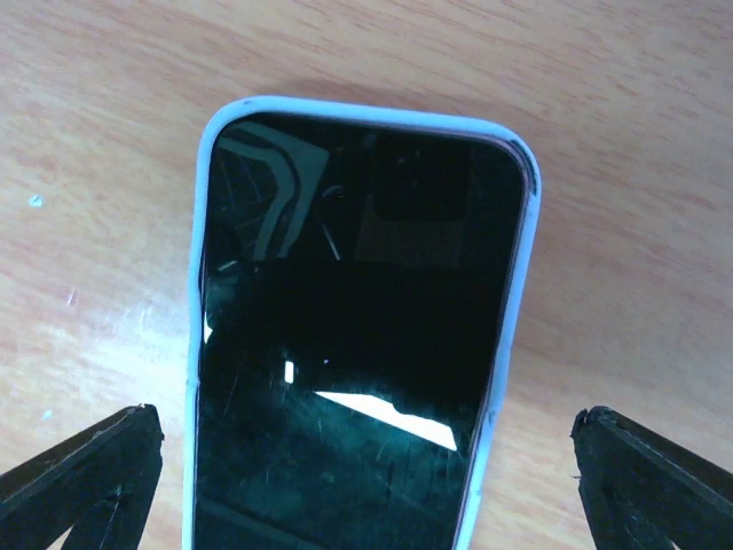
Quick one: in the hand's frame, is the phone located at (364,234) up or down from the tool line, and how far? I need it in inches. up by 1.4
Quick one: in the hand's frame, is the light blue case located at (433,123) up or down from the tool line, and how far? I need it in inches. up by 2.3
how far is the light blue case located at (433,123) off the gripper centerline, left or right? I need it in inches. right by 0.6
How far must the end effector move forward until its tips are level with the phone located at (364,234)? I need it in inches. 1.0
